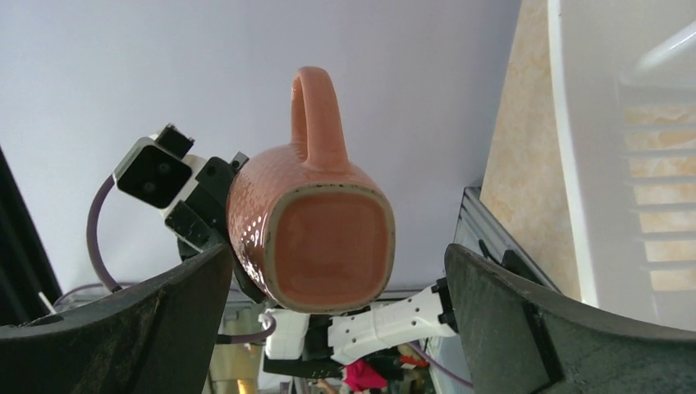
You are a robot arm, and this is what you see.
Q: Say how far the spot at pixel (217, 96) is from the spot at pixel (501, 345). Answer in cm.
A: 66.7
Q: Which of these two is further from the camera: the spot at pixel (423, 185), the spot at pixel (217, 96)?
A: spot at pixel (423, 185)
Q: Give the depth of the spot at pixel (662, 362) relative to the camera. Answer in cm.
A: 4.8
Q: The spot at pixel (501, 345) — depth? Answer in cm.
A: 9.5
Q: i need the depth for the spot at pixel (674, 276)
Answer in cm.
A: 23.9
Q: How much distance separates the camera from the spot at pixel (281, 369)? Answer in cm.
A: 53.8
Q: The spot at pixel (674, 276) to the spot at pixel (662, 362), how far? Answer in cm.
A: 26.3
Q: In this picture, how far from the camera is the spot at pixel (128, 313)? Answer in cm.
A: 7.7
